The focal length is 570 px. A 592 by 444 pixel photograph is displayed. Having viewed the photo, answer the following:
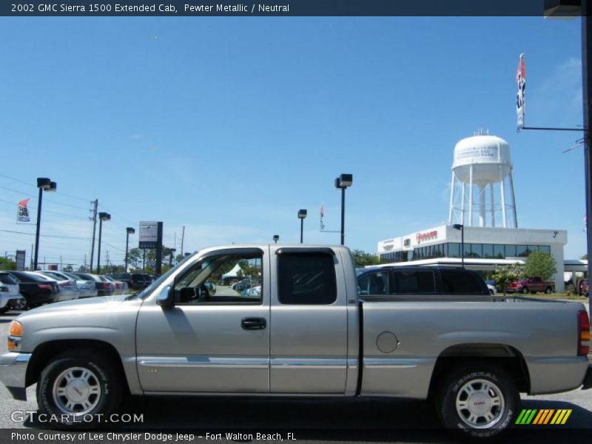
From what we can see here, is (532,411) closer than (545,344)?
No

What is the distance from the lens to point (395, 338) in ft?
18.1

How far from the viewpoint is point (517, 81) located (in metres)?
16.2

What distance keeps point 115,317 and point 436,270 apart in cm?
824

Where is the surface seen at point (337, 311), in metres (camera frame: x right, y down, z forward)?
(0.41, 0.88, 5.57)

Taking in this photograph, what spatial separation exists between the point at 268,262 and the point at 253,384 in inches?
47.6

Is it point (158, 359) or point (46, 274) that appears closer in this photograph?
point (158, 359)

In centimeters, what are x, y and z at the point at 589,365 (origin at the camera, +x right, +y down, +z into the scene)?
(295, 145, 573)

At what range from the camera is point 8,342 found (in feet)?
18.9

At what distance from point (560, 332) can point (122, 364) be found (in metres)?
4.31

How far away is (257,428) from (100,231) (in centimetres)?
4908

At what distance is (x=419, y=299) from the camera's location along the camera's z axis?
7.23 meters

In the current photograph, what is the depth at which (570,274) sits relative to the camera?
74.6 meters

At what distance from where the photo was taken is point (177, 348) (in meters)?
5.54

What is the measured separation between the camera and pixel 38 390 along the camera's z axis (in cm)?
557

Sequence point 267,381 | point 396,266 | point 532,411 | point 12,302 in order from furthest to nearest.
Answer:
point 12,302 > point 396,266 > point 532,411 > point 267,381

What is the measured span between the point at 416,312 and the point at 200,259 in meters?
2.24

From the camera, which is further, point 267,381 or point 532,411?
point 532,411

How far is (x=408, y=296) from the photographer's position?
7.41m

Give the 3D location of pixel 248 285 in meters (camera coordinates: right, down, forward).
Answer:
(-0.51, 0.67, 6.05)

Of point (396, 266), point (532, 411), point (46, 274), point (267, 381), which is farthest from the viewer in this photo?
point (46, 274)

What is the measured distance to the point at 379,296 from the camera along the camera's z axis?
7.31 m

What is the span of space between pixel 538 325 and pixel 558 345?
280 mm
